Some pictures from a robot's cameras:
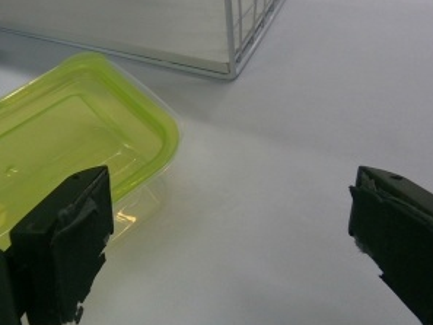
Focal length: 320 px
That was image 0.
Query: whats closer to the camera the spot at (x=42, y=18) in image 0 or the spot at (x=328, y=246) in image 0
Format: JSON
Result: {"estimate": "spot at (x=328, y=246) in image 0"}
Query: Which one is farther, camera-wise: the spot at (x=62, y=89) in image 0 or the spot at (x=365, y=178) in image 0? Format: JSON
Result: {"estimate": "spot at (x=62, y=89) in image 0"}
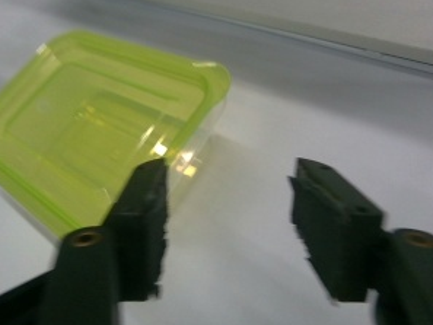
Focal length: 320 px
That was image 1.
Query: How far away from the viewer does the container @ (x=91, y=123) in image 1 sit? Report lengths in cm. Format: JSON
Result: {"estimate_cm": 21.3}
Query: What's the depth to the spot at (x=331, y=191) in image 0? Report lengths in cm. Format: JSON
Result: {"estimate_cm": 18.4}
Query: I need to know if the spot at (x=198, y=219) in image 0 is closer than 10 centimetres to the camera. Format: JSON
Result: {"estimate": false}
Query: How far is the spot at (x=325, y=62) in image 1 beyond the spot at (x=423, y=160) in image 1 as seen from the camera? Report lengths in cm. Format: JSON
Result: {"estimate_cm": 4.7}
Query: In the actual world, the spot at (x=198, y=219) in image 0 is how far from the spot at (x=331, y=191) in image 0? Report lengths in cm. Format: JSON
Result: {"estimate_cm": 7.8}
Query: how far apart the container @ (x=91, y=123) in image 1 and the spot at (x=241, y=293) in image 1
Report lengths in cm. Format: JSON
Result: {"estimate_cm": 14.6}
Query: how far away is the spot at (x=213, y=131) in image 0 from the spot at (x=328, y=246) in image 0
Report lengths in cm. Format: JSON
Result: {"estimate_cm": 10.3}
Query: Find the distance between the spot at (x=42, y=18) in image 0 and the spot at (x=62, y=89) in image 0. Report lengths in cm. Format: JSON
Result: {"estimate_cm": 17.4}
